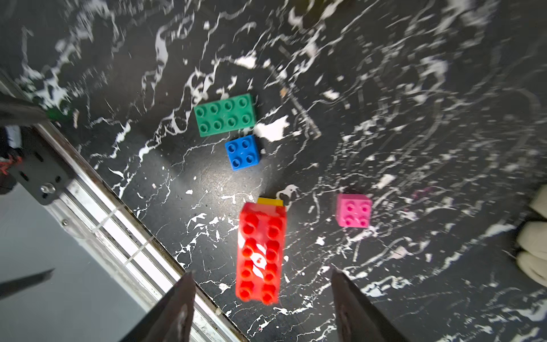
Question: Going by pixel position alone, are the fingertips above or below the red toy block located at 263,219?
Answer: below

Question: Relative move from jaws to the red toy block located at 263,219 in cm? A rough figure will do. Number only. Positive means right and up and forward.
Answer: (0, 1, 4)

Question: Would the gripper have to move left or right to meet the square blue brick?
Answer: left

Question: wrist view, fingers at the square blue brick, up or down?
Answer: up

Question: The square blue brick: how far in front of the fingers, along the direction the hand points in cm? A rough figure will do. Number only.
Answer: 14

